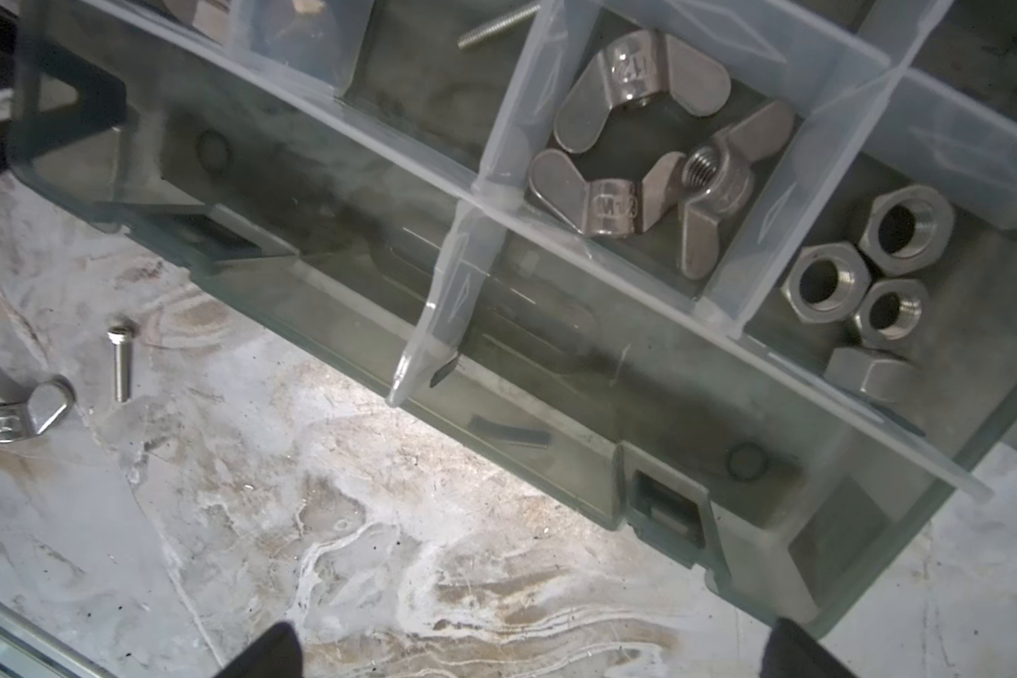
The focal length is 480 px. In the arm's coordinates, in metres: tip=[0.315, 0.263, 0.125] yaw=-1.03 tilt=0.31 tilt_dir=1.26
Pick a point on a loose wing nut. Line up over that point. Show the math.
Loose wing nut: at (11, 409)
Where the gripper would land: (580, 454)
Offset right in the image: about -0.273 m
Offset up in the image: about 0.003 m
Image right, in the arm's axes = (cos(yaw), sin(yaw)) = (cos(-1.03), sin(-1.03)) = (0.515, -0.857)
Image up, in the arm's axes = (-sin(yaw), cos(yaw)) = (0.857, 0.515)
Move = offset right * image right + offset up * image up = -0.273 * (0.515, -0.857) + 0.003 * (0.857, 0.515) = (-0.138, 0.236) m
Goal = tip + move = (0.315, 0.263) + (-0.138, 0.236) = (0.177, 0.499) m
Distance to move = sqrt((-0.138)^2 + 0.236^2) = 0.273 m
Lined up already (within 0.02 m)? 0.273 >= 0.02, so no
